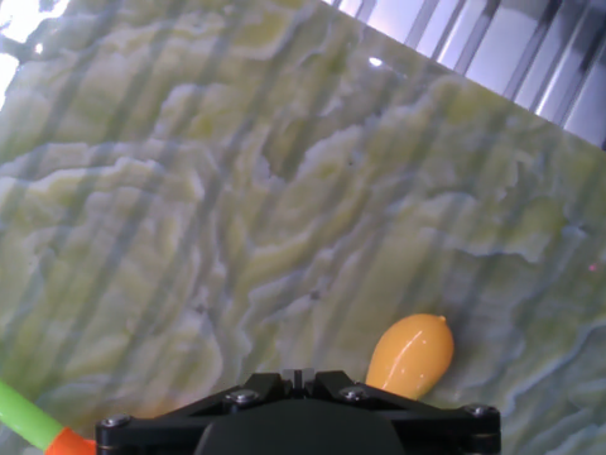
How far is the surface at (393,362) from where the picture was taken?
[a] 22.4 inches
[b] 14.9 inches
b
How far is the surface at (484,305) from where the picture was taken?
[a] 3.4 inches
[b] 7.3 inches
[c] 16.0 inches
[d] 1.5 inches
c
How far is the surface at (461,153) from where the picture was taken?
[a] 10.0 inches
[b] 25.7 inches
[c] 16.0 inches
c
